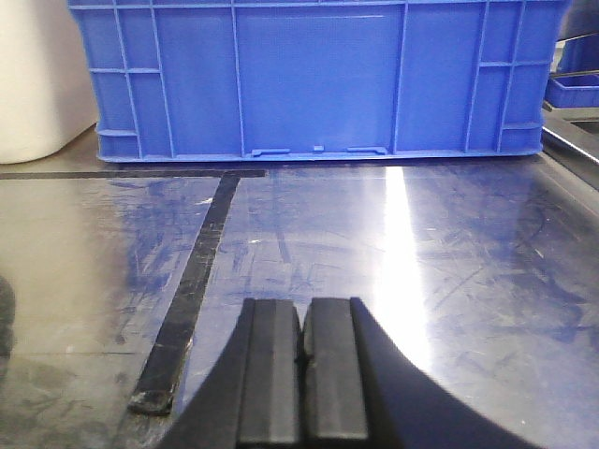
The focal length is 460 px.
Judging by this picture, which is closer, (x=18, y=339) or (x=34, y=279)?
(x=18, y=339)

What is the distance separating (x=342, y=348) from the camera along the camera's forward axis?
0.299ft

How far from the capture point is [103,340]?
235 millimetres

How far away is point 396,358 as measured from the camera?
0.282 ft

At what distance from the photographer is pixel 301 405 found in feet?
0.253

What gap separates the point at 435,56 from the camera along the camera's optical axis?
397mm

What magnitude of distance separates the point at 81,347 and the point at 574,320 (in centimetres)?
25.1

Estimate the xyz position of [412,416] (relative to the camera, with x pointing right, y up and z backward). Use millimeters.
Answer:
(16, -29, -66)

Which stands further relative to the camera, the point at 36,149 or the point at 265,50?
the point at 36,149

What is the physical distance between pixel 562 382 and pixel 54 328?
24.7 centimetres

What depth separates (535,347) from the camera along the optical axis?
226 millimetres

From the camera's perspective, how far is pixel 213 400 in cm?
7.6

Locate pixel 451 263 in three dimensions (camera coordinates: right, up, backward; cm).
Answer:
(9.4, -3.4, -29.1)

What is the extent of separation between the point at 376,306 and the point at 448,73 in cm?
24.4

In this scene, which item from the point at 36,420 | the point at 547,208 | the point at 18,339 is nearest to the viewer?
the point at 36,420

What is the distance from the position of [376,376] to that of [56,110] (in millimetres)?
477

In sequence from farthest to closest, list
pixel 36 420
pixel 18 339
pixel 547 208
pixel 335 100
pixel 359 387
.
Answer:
1. pixel 335 100
2. pixel 547 208
3. pixel 18 339
4. pixel 36 420
5. pixel 359 387

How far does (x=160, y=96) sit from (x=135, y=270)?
186 mm

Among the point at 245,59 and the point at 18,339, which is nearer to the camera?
the point at 18,339

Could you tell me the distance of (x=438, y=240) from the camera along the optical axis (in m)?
0.315

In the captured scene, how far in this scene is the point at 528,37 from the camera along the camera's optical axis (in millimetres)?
396

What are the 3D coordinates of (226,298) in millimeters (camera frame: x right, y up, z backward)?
(-42, -51, -263)

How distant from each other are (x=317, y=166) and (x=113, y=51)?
20.3 cm
